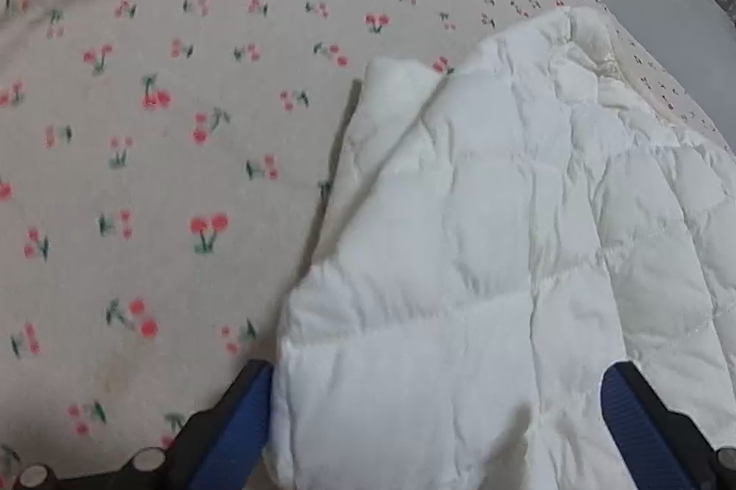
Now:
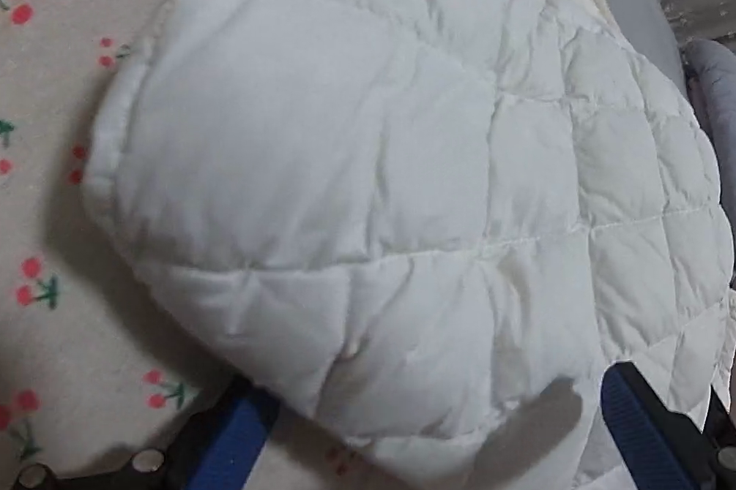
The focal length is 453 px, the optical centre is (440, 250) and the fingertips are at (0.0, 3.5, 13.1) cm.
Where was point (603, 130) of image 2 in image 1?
[639, 271]
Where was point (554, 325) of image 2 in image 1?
[604, 463]
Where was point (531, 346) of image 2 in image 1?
[587, 487]
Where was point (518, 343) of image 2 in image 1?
[576, 487]
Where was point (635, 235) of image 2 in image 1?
[681, 354]
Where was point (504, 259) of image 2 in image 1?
[558, 421]
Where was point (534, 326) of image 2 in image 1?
[587, 471]
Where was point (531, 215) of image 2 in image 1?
[577, 380]
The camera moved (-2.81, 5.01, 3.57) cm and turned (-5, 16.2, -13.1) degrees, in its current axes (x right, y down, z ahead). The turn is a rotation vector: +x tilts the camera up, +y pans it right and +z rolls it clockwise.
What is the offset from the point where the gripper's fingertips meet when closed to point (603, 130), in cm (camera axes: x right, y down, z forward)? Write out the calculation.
In image 1: (639, 271)
Lens distortion: too large to triangulate
Estimated depth ≈ 14.6 cm
Right of the camera ≈ 5.6 cm
Down from the camera ≈ -4.2 cm
From the fingertips = (right, down, depth) - fingertips = (5.6, -4.2, 14.6) - (0.0, 3.5, 13.1) = (5.6, -7.7, 1.5) cm
Between the fingers? no
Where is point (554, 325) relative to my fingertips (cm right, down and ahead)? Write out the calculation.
In image 1: (604, 463)
Lens distortion: too large to triangulate
Estimated depth ≈ 11.9 cm
Right of the camera ≈ 3.1 cm
Down from the camera ≈ 2.1 cm
From the fingertips = (right, down, depth) - fingertips = (3.1, 2.1, 11.9) - (0.0, 3.5, 13.1) = (3.1, -1.4, -1.2) cm
Between the fingers? maybe
